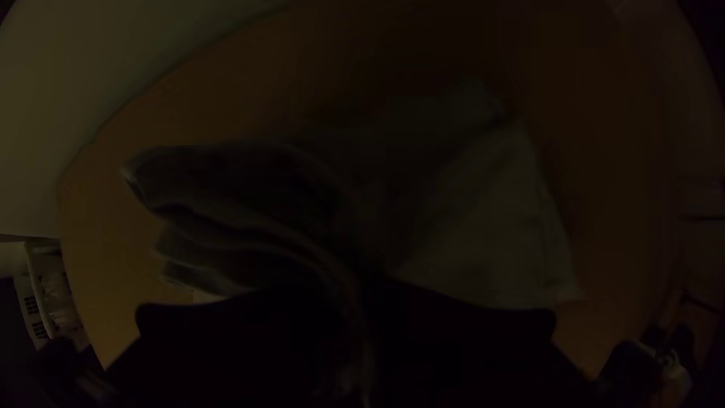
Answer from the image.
depth of the t-shirt seen at (482, 227)
approx. 5.7in
depth of pixel (462, 267)
approx. 5.7in
depth of pixel (276, 36)
approx. 8.7in
depth of pixel (180, 291)
approx. 8.5in
